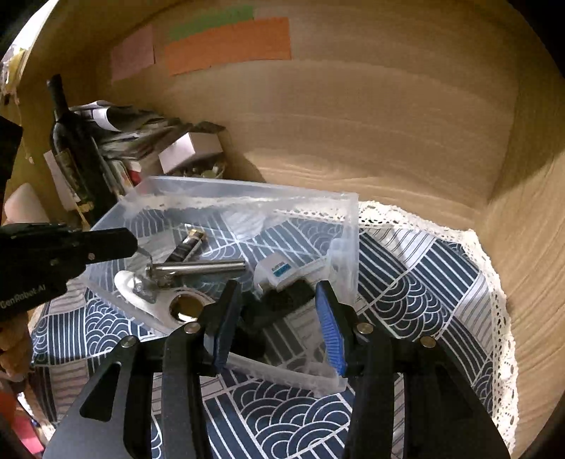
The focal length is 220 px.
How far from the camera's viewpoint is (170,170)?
284 millimetres

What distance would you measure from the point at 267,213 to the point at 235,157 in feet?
0.400

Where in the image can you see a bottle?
(70, 141)

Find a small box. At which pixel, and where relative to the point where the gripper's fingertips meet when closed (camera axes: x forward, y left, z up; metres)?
(278, 270), offset (0.042, 0.000, 0.007)

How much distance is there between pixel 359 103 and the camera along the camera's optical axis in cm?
21.7

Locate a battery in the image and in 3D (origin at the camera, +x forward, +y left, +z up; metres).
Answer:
(189, 243), at (0.237, 0.100, -0.011)

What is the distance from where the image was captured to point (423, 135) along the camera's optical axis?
0.686 ft

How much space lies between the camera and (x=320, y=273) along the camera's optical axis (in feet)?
0.713

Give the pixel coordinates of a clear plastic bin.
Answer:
[348, 225]

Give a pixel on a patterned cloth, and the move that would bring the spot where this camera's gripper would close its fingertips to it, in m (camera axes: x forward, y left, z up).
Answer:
(424, 283), offset (0.063, -0.158, -0.017)

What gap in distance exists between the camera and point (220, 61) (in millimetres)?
226

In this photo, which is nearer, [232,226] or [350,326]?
[350,326]

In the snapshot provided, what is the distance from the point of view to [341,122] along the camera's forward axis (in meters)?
0.243

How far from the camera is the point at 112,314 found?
175mm

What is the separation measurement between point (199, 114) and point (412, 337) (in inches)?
15.81

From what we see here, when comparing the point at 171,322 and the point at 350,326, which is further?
the point at 171,322

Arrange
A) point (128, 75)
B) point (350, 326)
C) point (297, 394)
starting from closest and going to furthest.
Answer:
point (350, 326) < point (297, 394) < point (128, 75)

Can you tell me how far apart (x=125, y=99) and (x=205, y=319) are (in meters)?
0.468

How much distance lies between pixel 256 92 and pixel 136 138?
178 millimetres

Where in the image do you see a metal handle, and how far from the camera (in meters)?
(200,267), 0.205 meters

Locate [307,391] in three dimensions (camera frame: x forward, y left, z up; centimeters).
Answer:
(13.4, -2.4, -12.1)

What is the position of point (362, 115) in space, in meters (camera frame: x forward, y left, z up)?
(0.227, -0.107, 0.147)

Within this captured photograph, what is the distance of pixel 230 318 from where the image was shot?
91mm
